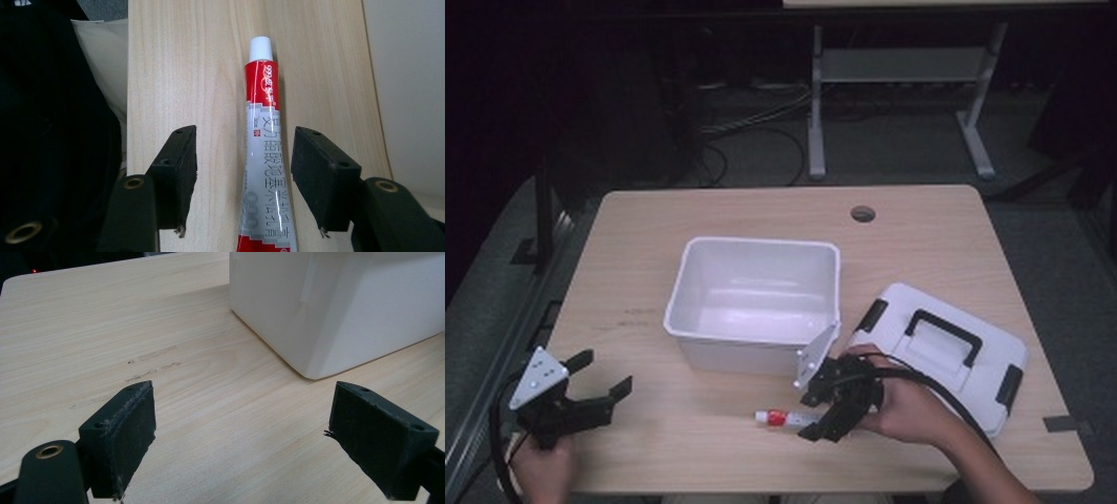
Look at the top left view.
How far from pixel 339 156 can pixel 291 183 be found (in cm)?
7.1

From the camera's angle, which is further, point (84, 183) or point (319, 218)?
point (84, 183)

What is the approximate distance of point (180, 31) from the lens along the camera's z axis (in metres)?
0.171

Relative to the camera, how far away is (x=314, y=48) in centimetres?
15.5

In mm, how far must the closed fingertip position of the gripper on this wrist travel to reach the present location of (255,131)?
21

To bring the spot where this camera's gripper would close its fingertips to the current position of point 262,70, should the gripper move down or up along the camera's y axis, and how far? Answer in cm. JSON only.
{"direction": "up", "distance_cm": 4.0}

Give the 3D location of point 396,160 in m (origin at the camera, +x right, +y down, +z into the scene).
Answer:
(0.097, 0.020, 0.126)

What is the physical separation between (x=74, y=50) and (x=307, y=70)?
0.250 metres

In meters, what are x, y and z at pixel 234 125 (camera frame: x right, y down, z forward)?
(0.008, 0.000, 0.151)

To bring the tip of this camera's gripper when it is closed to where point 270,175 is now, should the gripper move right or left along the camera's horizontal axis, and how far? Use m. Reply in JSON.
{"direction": "right", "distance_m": 0.018}

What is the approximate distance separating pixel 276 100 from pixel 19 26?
0.895 ft

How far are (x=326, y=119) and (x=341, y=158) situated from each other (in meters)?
0.079

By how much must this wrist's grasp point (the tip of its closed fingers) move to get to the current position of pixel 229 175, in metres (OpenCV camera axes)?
(-0.004, 0.025, 0.032)

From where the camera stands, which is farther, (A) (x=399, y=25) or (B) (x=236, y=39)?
(B) (x=236, y=39)

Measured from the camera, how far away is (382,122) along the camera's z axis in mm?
137

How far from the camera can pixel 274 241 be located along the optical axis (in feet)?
0.409

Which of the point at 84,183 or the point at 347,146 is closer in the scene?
the point at 347,146

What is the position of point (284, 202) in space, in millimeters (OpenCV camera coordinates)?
(34, 42, 126)

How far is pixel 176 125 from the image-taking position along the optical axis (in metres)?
0.156

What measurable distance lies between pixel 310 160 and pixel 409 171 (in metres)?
0.073

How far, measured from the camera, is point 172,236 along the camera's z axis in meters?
0.141

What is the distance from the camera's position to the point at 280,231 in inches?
4.93

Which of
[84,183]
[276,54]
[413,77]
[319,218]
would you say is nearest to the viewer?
[319,218]

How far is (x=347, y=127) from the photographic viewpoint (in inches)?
5.58

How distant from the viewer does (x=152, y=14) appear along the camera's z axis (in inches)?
6.97

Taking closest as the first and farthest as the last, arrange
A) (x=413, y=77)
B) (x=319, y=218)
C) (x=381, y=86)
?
(x=319, y=218), (x=413, y=77), (x=381, y=86)

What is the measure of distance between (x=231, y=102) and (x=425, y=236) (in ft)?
0.391
